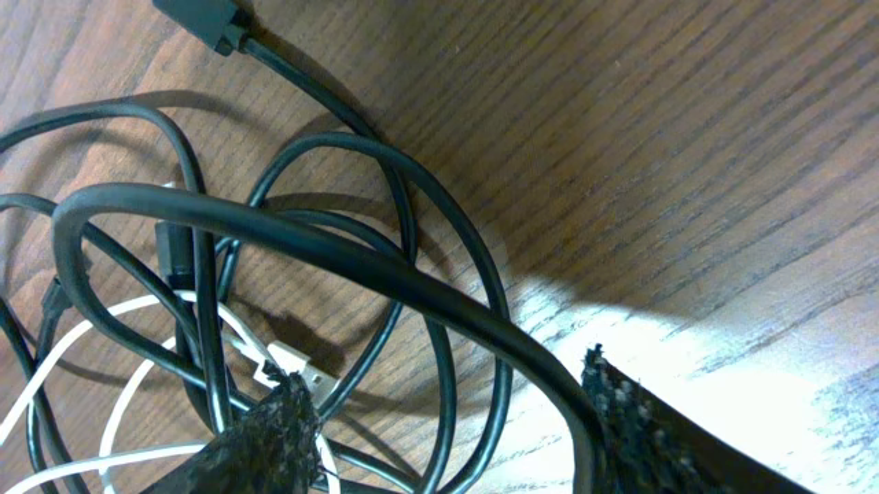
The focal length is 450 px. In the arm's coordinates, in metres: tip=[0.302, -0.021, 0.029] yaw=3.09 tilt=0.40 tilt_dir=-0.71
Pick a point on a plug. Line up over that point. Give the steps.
Plug: pixel (214, 19)
Where the gripper would land: (478, 337)
Offset right in the picture ≈ -0.078 m
Offset up in the picture ≈ 0.092 m
Picture right, in the arm's axes = (cos(yaw), sin(yaw)) = (cos(3.09), sin(3.09)) = (-0.999, 0.052)
Picture up, in the arm's axes = (-sin(yaw), cos(yaw)) = (-0.052, -0.999)
Move = offset right * picture right + offset up * picture up = -0.078 * (-0.999, 0.052) + 0.092 * (-0.052, -0.999) = (0.073, -0.096) m
Target = tip + move = (0.302, -0.021) + (0.073, -0.096) = (0.375, -0.117) m
Distance to move = sqrt(0.073^2 + (-0.096)^2) = 0.121 m
Lined up already (within 0.02 m)? 0.121 >= 0.02, so no
